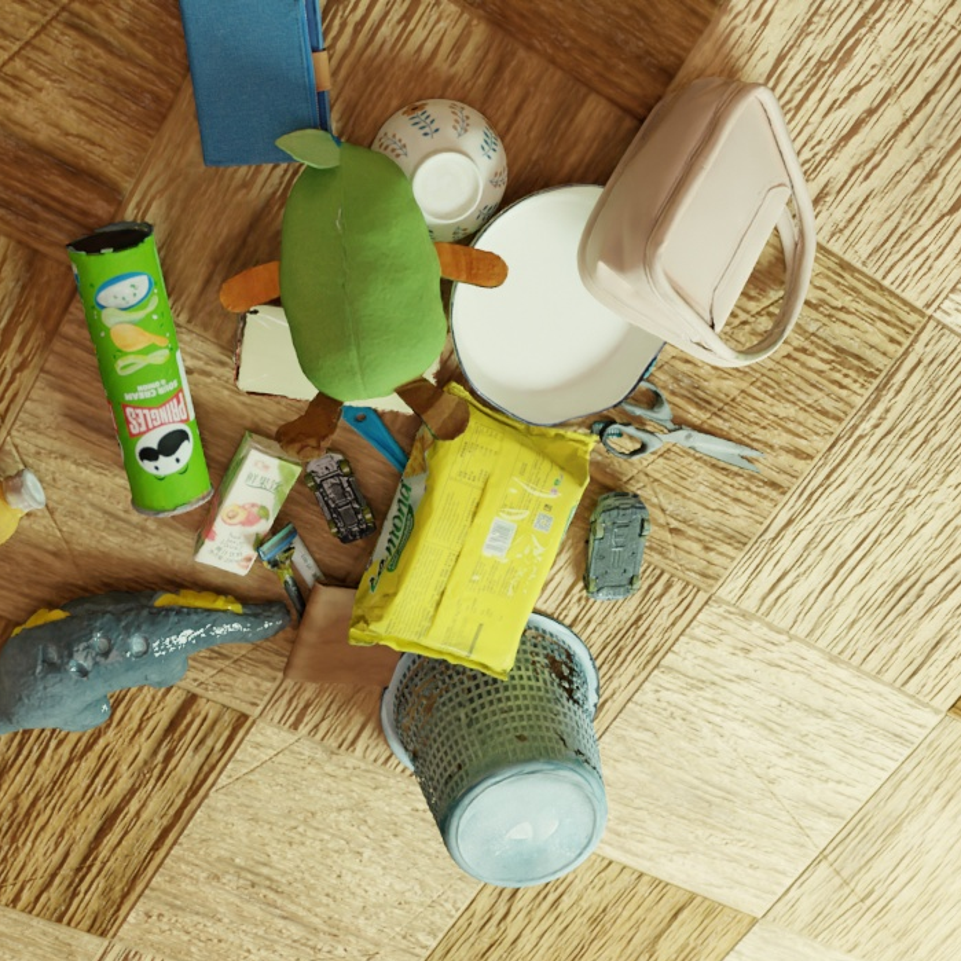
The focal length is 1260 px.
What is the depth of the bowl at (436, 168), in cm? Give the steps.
Endpoints: (408, 104), (486, 222)
Real span ≈ 11.2 cm
Apparent span = √((486 - 408)² + (222 - 104)²) = 141 px
Distance from the camera = focal length × real span / apparent span = 1260 × 11.2 / 141 = 100.1 cm
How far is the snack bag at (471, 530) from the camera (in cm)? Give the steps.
Endpoints: (462, 386), (359, 646)
Real span ≈ 24.6 cm
Apparent span = √((462 - 359)² + (646 - 386)²) = 280 px
Distance from the camera = focal length × real span / apparent span = 1260 × 24.6 / 280 = 110.7 cm
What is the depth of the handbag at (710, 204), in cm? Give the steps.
Endpoints: (710, 77), (712, 365)
Real span ≈ 23.5 cm
Apparent span = √((712 - 710)² + (365 - 77)²) = 288 px
Distance from the camera = focal length × real span / apparent span = 1260 × 23.5 / 288 = 102.8 cm
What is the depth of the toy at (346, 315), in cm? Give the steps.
Endpoints: (308, 129), (308, 460)
Real span ≈ 25.3 cm
Apparent span = 460 - 129 = 331 px
Distance from the camera = focal length × real span / apparent span = 1260 × 25.3 / 331 = 96.3 cm
